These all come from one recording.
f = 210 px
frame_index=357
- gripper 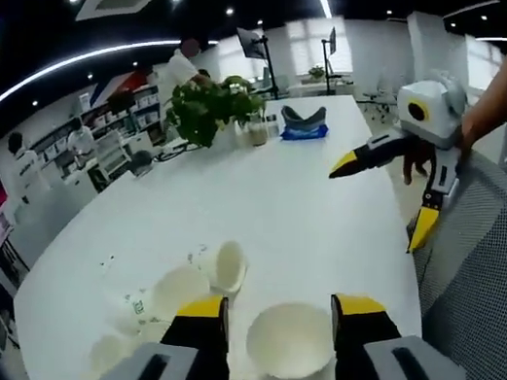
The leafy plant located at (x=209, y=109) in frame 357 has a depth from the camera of 26.5 inches.
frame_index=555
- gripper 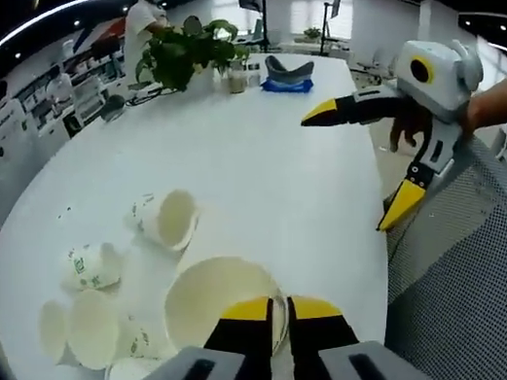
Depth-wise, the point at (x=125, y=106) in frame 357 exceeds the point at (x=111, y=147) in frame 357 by 33.6 inches.
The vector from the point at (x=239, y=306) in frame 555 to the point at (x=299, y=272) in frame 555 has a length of 5.7 inches.
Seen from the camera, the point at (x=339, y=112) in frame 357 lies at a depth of 40.4 inches.
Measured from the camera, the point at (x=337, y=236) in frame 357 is 12.5 inches away.
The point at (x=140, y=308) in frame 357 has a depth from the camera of 8.5 inches.
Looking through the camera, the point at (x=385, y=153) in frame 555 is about 67.7 inches away.
